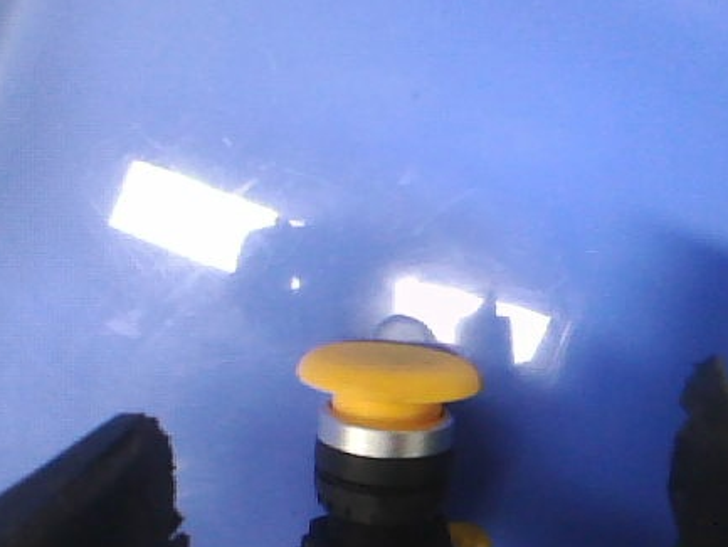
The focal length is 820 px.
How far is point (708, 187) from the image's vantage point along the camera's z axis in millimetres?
200

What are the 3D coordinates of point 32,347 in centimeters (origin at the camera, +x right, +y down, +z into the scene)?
(-7.5, 1.7, 19.6)

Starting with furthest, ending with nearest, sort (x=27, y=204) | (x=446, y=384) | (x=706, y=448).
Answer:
(x=27, y=204), (x=446, y=384), (x=706, y=448)

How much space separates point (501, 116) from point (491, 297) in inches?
1.74

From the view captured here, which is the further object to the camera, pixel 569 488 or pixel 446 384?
pixel 569 488

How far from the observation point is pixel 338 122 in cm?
19.9

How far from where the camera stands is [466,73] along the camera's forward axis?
20.0cm

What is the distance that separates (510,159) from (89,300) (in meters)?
0.105

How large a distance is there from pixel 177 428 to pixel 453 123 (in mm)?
98

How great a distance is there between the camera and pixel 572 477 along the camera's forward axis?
20.0 cm

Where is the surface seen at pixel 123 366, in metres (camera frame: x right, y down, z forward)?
(-0.056, 0.021, 0.197)

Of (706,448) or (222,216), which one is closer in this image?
(706,448)

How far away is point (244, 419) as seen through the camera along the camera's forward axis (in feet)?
0.652

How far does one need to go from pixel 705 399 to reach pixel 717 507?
0.53 inches

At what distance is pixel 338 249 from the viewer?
19.9 centimetres

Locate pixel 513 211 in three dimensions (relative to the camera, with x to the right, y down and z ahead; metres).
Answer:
(0.037, -0.015, 0.200)

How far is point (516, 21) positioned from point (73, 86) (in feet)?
0.347

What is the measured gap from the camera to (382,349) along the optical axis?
0.185 metres

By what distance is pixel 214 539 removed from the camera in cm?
19.9

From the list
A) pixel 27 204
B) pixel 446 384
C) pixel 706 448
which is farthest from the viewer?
pixel 27 204

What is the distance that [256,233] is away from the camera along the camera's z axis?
0.198m

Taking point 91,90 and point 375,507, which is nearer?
point 375,507

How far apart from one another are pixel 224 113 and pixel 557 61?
3.21 inches
